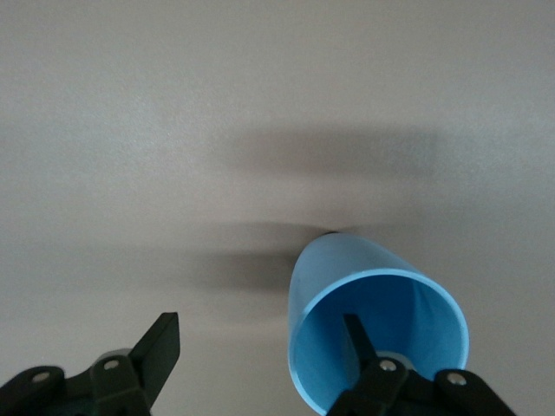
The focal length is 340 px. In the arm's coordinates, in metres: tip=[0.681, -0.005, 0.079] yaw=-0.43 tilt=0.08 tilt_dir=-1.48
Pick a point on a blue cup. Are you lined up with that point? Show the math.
Blue cup: at (345, 273)
Spot straight below the gripper: (261, 282)
Error right in the picture ≈ 0.036 m
Error up in the picture ≈ 0.042 m
Picture right, in the arm's axes = (cos(yaw), sin(yaw)) = (cos(-0.43), sin(-0.43)) = (0.909, -0.417)
Picture up, in the arm's axes = (-sin(yaw), cos(yaw)) = (0.417, 0.909)
Move = error right * picture right + error up * picture up = 0.036 * (0.909, -0.417) + 0.042 * (0.417, 0.909) = (0.050, 0.023) m
Target = tip + move = (0.681, -0.005) + (0.050, 0.023) = (0.731, 0.018) m
Distance to move = sqrt(0.050^2 + 0.023^2) = 0.055 m
Lined up (within 0.02 m)? 0.055 >= 0.02, so no
